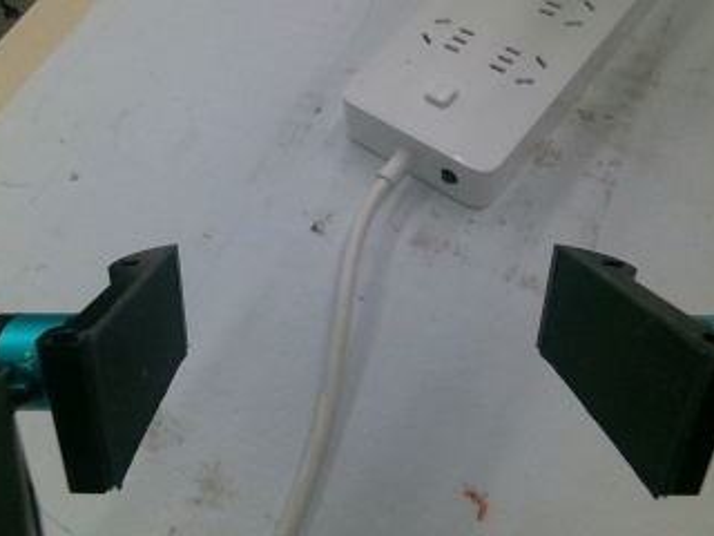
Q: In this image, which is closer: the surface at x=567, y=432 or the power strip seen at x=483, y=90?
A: the surface at x=567, y=432
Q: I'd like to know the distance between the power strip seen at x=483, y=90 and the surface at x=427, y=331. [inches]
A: about 4.4 in
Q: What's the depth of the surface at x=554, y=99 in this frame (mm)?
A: about 219 mm
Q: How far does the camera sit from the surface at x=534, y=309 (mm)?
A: about 206 mm
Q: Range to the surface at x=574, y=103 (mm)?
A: about 250 mm
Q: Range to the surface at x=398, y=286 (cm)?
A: about 21.7 cm
